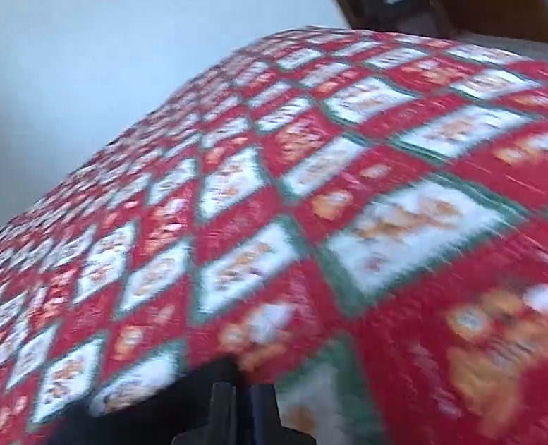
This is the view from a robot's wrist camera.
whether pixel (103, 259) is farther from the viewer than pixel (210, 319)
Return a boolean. True
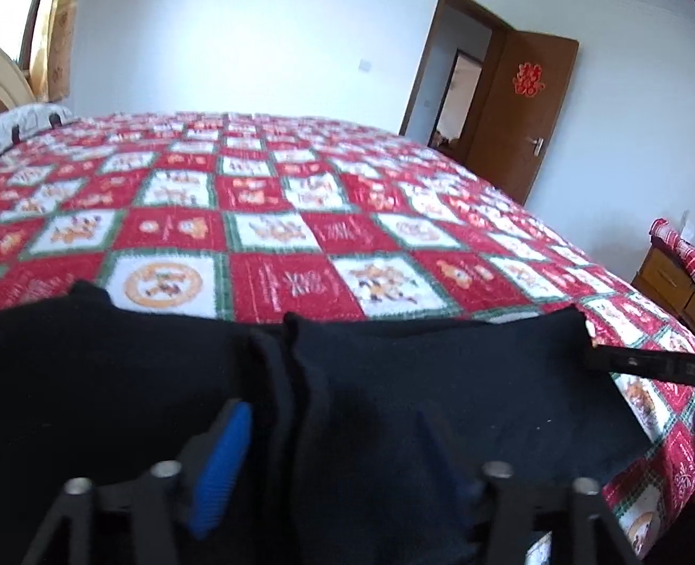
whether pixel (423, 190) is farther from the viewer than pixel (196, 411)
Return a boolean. True
